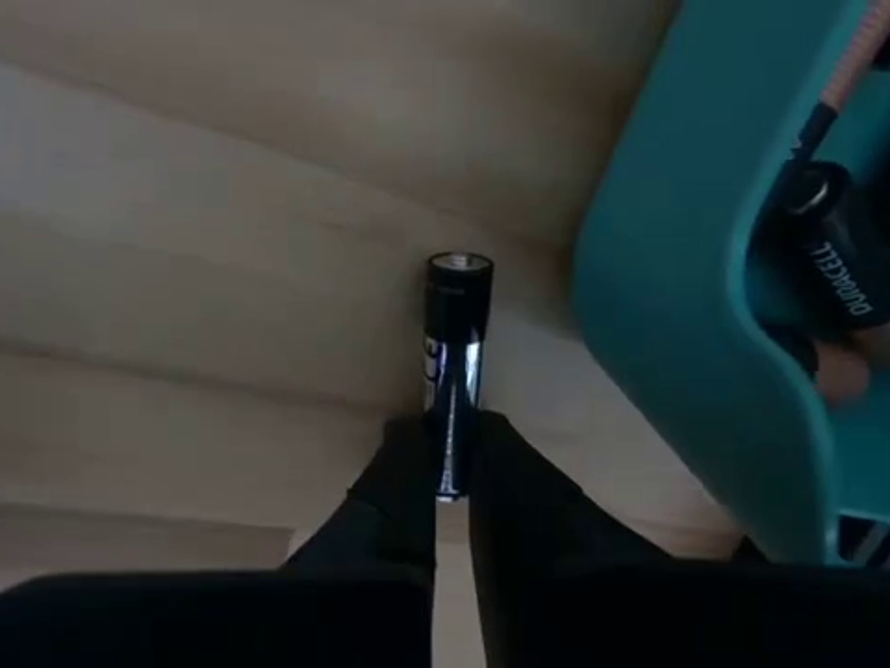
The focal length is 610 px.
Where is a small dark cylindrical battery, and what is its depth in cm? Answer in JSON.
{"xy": [457, 269], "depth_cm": 9.3}
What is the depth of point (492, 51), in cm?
8.6
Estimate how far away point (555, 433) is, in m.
0.118
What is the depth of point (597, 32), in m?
0.089
